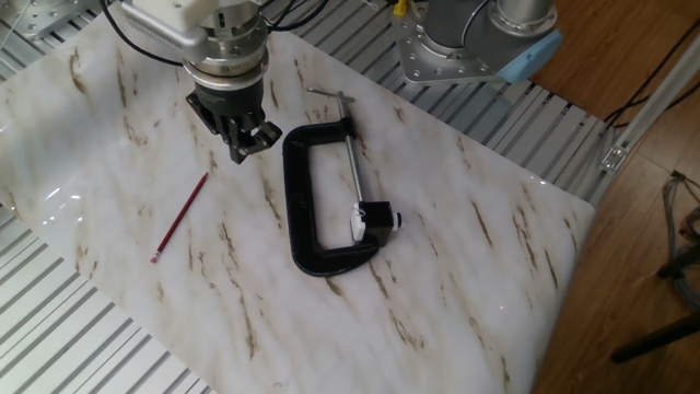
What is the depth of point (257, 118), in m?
0.59
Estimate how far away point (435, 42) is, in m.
1.00
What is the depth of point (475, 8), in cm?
89.4
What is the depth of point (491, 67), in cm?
91.4
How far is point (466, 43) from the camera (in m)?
0.93
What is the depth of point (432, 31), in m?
0.99
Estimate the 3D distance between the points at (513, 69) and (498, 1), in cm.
11.6
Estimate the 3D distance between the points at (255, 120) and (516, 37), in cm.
49.1
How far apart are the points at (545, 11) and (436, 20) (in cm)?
22.2
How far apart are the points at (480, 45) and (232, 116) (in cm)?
51.7
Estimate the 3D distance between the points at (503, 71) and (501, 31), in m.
0.08
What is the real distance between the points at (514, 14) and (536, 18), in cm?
3.4
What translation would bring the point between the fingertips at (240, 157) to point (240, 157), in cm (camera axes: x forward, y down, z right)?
-1.7, 0.1, 0.4
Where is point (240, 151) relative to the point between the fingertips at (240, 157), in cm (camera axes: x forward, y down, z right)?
-2.7, -0.5, 0.6
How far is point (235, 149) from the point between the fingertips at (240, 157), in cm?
3.4
